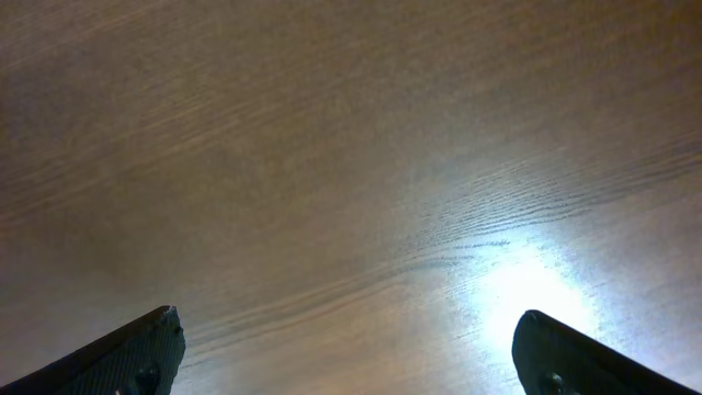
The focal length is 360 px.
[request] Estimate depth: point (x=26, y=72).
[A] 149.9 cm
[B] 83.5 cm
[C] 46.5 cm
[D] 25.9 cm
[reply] D
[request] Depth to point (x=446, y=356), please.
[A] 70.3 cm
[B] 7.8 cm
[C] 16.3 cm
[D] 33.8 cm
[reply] D
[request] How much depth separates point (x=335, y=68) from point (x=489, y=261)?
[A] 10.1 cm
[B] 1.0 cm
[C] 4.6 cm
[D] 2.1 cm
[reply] C
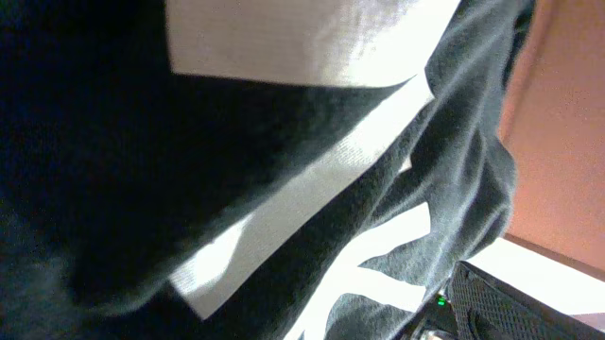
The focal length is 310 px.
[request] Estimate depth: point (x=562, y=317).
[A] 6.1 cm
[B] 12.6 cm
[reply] A
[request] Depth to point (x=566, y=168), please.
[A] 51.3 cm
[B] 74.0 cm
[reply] B
